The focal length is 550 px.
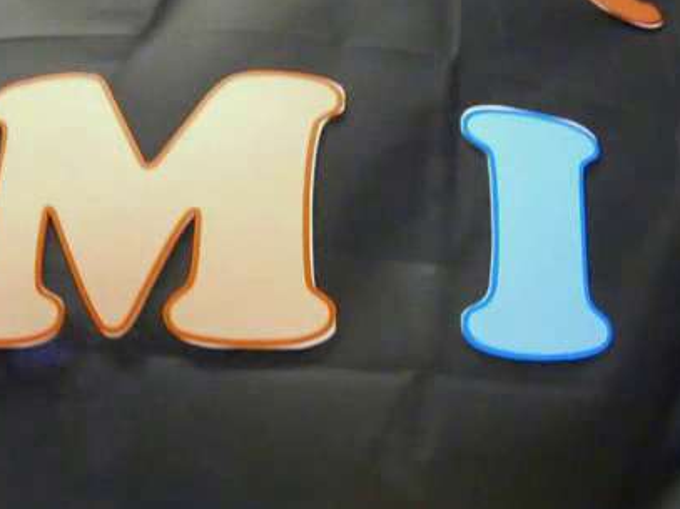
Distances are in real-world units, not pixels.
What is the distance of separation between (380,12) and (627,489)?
69.1cm

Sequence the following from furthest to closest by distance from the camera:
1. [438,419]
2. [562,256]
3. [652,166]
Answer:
[652,166], [562,256], [438,419]

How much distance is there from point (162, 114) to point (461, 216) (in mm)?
312

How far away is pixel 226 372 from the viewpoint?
43.8 cm

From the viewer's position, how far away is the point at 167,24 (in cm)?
51.7

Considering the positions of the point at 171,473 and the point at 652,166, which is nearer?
the point at 171,473

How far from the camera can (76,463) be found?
0.41 meters

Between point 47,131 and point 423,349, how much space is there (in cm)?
43.5

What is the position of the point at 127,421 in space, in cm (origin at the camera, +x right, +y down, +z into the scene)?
(-18.8, 15.6, 41.9)

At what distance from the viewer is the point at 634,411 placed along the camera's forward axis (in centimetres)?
49.6

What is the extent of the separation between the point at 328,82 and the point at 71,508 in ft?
1.77

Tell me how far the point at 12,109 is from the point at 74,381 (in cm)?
32.0

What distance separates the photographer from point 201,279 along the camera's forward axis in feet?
1.48

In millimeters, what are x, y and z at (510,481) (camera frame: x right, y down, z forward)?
(170, 245, 458)

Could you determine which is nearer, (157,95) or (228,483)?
(228,483)

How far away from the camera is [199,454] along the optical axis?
42.3cm

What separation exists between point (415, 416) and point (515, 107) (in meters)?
0.41

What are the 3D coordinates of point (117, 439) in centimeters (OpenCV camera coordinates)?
(-20.0, 17.4, 41.5)

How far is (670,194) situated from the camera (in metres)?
0.59

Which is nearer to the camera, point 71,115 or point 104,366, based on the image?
point 104,366

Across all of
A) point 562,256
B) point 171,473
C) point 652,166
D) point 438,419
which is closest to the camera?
point 171,473

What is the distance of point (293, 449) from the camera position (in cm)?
43.4

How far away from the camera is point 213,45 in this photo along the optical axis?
523 mm
